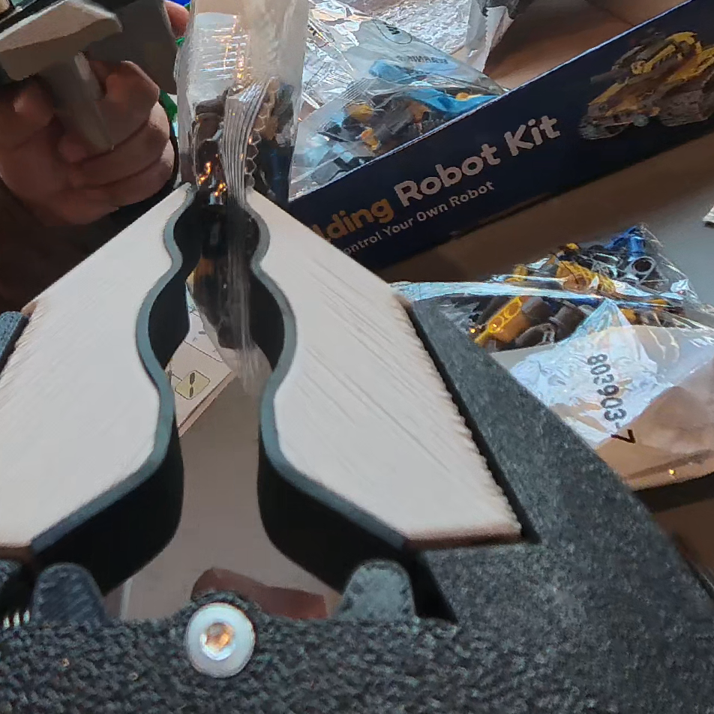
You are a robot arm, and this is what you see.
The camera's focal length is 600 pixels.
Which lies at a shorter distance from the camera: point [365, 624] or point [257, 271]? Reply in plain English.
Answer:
Going with point [365, 624].
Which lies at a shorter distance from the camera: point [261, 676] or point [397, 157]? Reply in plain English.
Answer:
Going with point [261, 676].
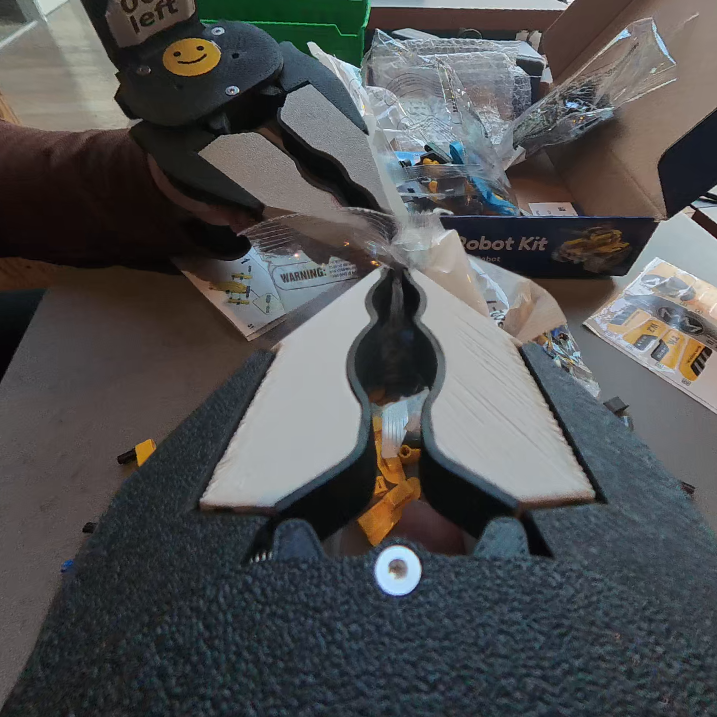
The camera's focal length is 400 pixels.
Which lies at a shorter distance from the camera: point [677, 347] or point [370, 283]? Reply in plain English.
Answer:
Going with point [370, 283].
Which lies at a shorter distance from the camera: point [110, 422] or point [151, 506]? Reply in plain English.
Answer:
Going with point [151, 506].
